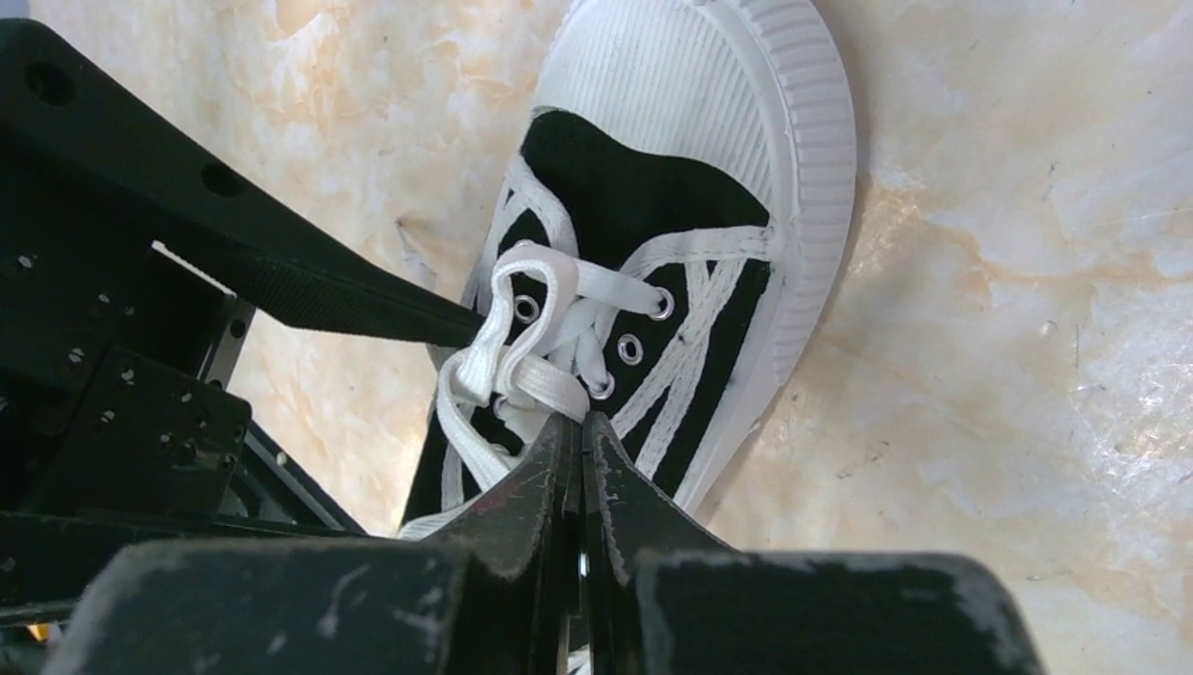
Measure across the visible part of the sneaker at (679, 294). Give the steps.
Real span: about 9.3 cm
Edge pixels: (491, 229), (807, 339)
Apparent span = sqrt((807 - 491)^2 + (339 - 229)^2) = 335 px
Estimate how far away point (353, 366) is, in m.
0.310
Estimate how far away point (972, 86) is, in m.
0.145
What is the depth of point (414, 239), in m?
0.265
